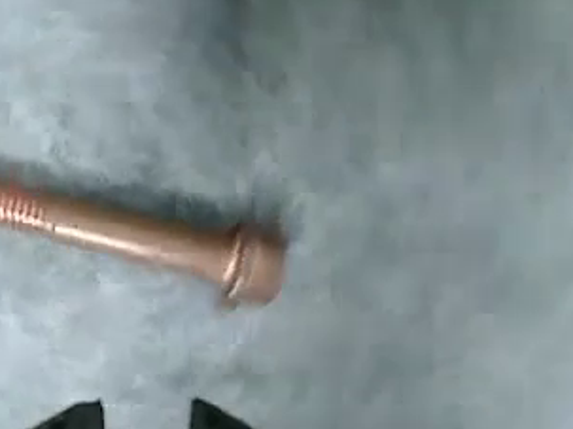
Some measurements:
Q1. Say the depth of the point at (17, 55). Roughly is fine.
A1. 161 millimeters

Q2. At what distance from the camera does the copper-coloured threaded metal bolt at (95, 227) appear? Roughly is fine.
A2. 173 millimeters

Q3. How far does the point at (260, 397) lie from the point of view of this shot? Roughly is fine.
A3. 195 millimeters

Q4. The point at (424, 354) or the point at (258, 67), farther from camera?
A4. The point at (424, 354)

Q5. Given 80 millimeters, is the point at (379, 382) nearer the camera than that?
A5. No

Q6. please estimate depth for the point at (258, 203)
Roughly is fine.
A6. 179 millimeters

